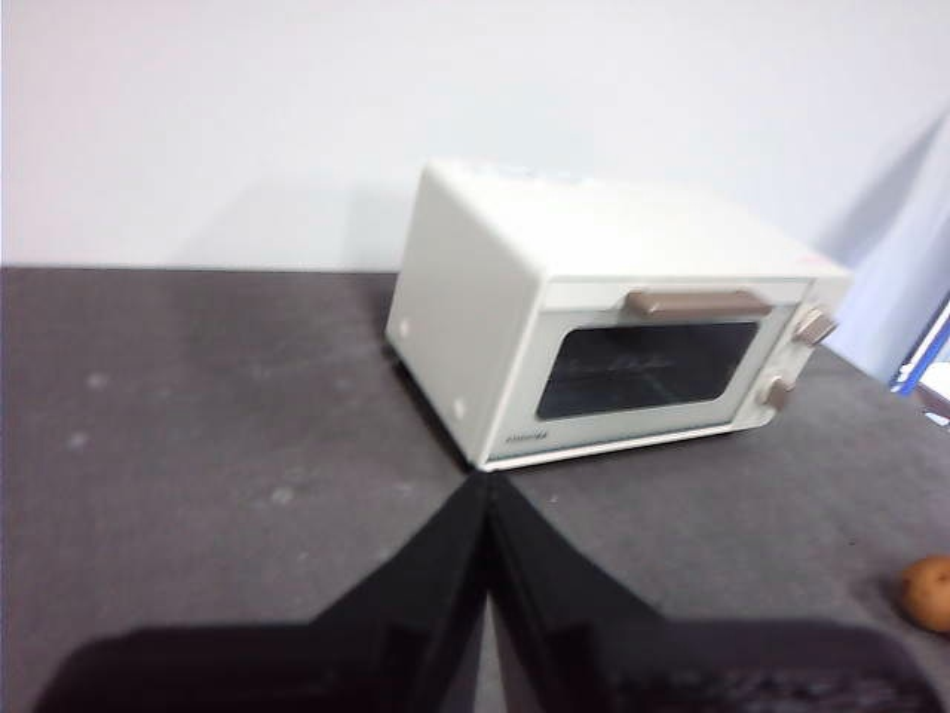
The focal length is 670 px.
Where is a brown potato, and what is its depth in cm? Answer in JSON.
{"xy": [925, 580], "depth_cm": 54.1}
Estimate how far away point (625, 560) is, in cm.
52.9
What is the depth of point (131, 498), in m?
0.456
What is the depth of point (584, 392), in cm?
54.0
